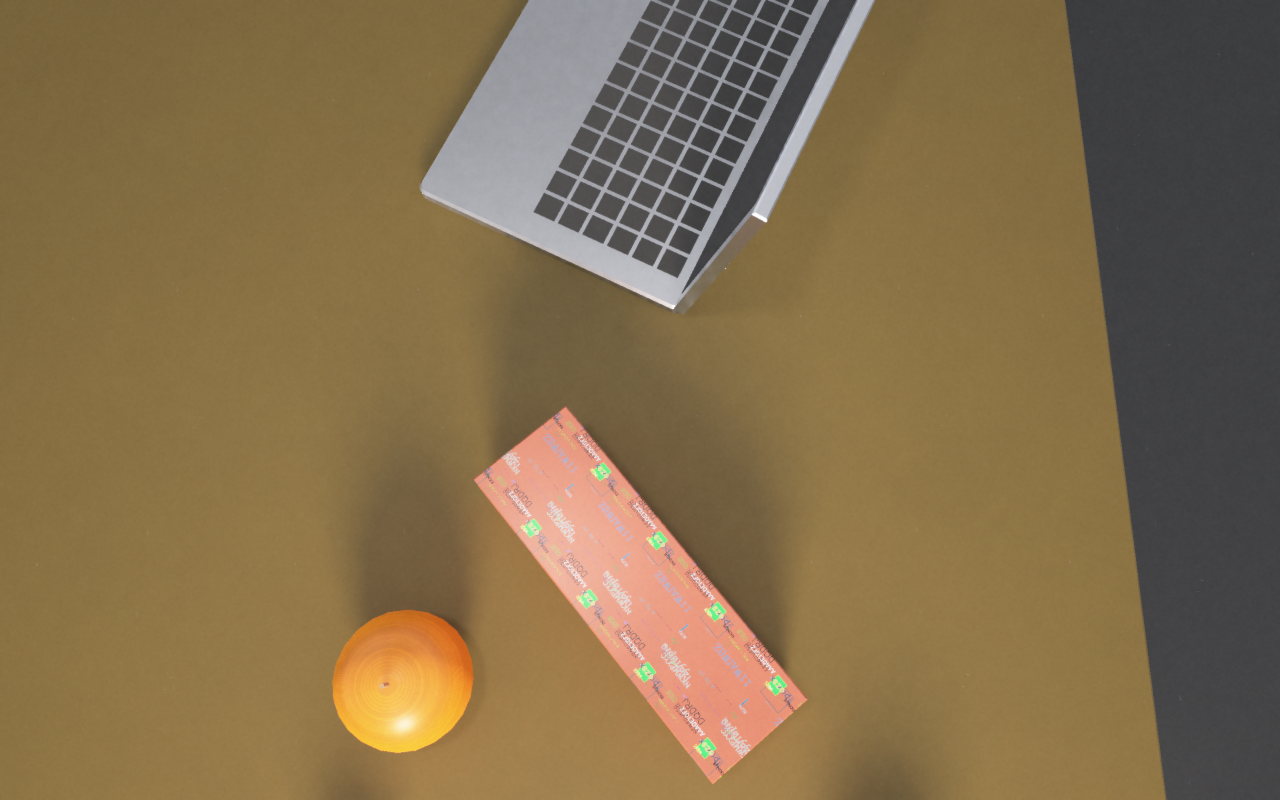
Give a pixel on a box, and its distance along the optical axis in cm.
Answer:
(641, 594), 50.5 cm

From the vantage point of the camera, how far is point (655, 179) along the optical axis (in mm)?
629

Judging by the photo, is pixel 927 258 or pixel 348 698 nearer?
pixel 348 698

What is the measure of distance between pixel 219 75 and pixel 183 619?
0.39 m

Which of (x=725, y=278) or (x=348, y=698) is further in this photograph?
(x=725, y=278)

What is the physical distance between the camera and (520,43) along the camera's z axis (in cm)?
65.4

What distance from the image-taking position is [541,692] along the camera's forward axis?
0.56m

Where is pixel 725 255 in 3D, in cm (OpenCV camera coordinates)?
(4.6, -7.8, 48.7)

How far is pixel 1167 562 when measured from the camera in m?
1.46

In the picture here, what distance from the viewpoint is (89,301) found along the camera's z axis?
2.041 ft

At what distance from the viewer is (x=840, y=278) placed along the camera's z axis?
0.63 meters

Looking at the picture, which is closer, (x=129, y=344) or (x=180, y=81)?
(x=129, y=344)

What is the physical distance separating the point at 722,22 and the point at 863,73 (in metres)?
0.11

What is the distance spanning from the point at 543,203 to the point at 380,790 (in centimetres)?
39.4

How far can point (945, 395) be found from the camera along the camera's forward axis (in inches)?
23.88

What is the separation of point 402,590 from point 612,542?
158 mm

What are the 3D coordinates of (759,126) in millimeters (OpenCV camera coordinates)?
(85, -195, 639)

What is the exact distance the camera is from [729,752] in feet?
1.59
